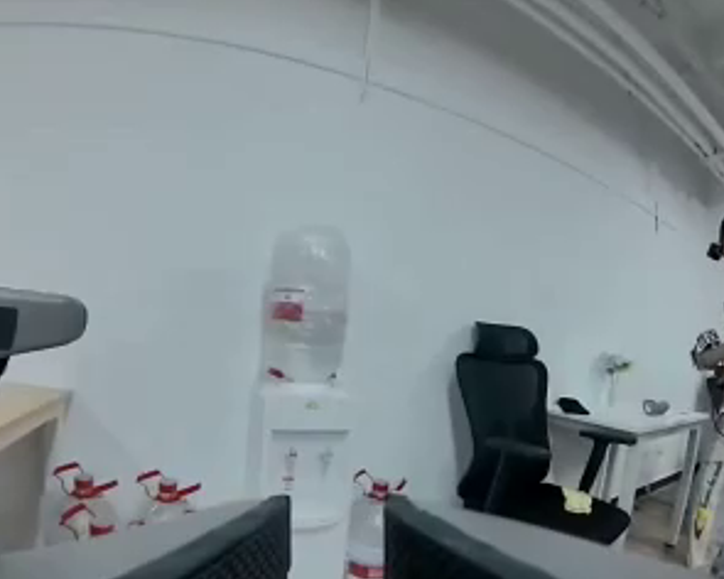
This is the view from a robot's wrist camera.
2.9 meters: is point 246,410 farther than that from the camera? (yes/no) -> no
Estimate the camera's range to point 634,379. Use metres. Roughly is fine. -> about 2.0 meters
Which one is farther, camera-wise: point 609,126 or point 467,499? -> point 609,126
Say how far point 192,57 is from point 131,150. Use metres. Roughly is fine. -> about 0.4 meters
Estimate depth: point 202,327. Use metres. Roughly is fine. -> about 1.2 meters
distance from point 246,410 to point 609,126 in metres? Roughly is fine. -> about 2.9 meters
